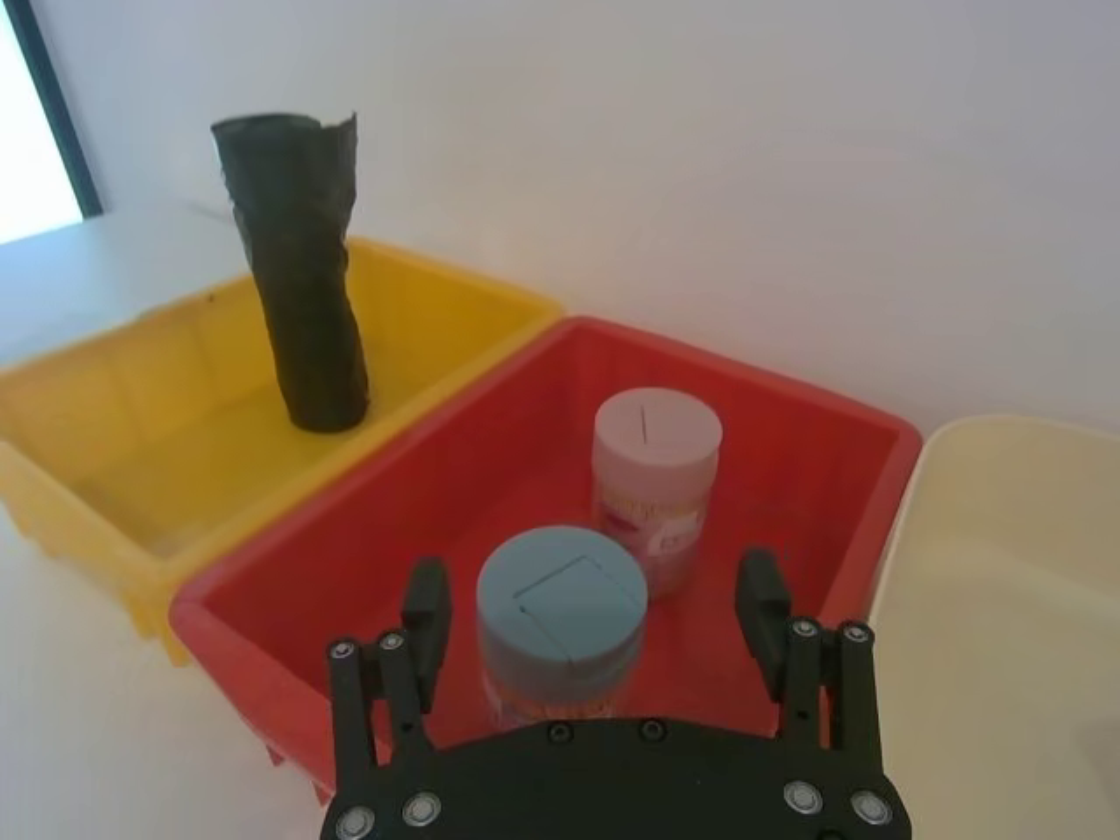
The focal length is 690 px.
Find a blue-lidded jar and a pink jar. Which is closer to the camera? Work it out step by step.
Blue-lidded jar: pixel (560, 616), depth ≈ 17.8 cm
Pink jar: pixel (657, 475), depth ≈ 22.7 cm
Compare the depths: 17.8 < 22.7
Closer to the camera: blue-lidded jar
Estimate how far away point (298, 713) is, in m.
0.177
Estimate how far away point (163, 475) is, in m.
0.345
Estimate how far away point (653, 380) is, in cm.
31.8
